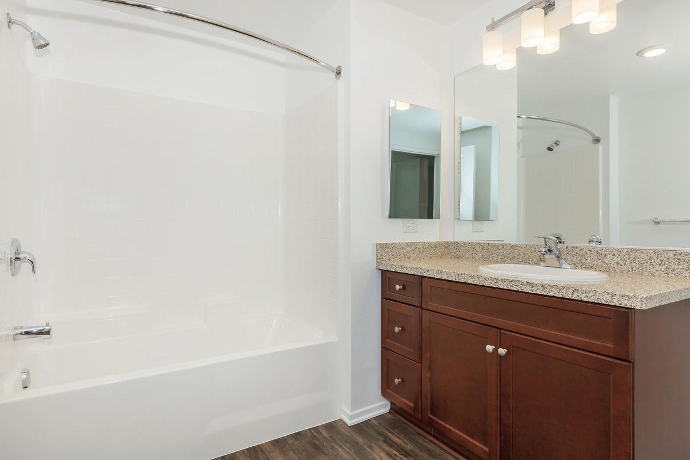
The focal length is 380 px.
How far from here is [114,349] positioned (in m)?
2.29

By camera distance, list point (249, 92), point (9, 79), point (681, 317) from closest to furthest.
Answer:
point (681, 317) → point (9, 79) → point (249, 92)

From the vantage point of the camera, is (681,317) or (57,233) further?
(57,233)

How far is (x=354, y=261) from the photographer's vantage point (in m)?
2.17

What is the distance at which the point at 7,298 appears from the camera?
1.70m

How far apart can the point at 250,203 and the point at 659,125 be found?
2.39 meters

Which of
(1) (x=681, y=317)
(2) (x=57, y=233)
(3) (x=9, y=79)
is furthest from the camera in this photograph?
(2) (x=57, y=233)

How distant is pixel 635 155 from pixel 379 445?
1.80 m

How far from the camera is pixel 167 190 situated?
8.39 ft

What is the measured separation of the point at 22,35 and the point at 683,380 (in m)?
3.41

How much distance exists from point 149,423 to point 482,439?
1.46 meters

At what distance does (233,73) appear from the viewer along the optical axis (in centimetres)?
281

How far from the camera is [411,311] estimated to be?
6.61 ft

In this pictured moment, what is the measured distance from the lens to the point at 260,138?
2.91 meters

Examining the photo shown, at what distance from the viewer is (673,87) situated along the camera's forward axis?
61.9 inches

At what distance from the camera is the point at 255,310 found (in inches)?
113

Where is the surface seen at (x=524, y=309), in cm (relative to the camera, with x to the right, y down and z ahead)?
(69, 31, 147)

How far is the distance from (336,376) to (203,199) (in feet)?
4.89

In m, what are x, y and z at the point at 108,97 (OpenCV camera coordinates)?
(-1.47, -0.82, 2.38)

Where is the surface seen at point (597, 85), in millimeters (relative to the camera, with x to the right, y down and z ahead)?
(1196, -685, 1813)

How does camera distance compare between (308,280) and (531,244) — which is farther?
(308,280)

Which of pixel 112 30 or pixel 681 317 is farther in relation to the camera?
pixel 112 30

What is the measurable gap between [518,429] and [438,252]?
3.88 feet
